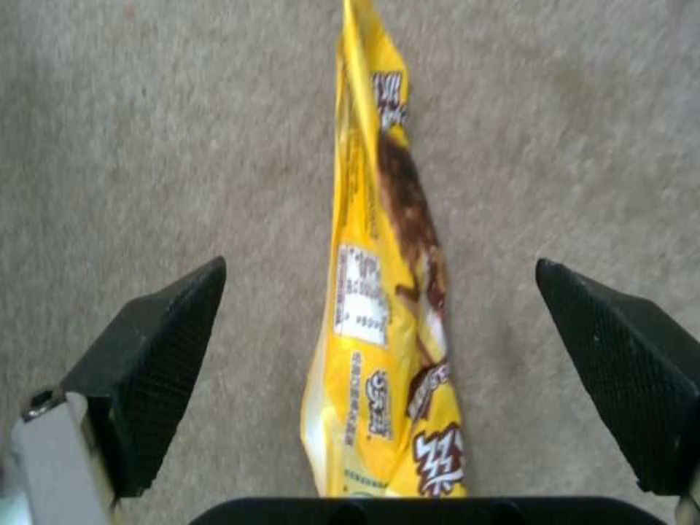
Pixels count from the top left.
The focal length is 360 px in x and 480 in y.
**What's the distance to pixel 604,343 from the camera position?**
It's 0.091 m away.

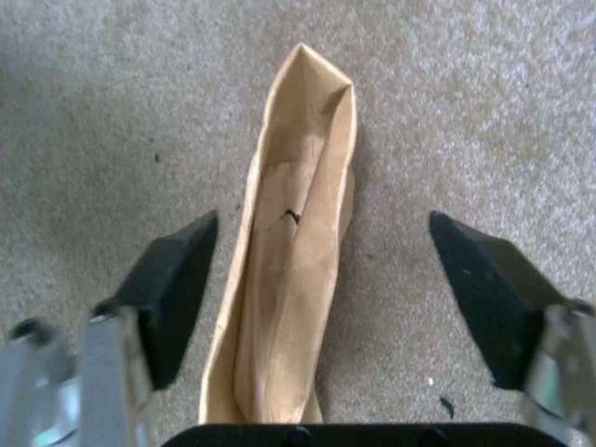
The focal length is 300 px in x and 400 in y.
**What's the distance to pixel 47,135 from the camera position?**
It's 0.231 m away.

